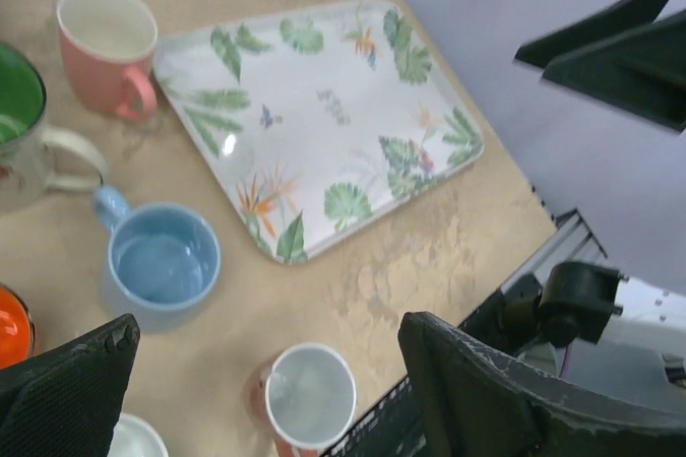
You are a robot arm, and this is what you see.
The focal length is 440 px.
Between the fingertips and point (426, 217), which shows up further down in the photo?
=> The fingertips
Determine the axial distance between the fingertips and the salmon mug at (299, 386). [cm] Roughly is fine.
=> 11 centimeters
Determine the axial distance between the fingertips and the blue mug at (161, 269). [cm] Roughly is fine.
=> 19 centimeters
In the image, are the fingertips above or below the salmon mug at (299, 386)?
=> Above
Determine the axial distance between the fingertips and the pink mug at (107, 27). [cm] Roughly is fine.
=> 35 centimeters
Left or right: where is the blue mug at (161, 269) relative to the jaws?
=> Left
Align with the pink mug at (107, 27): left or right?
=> Left
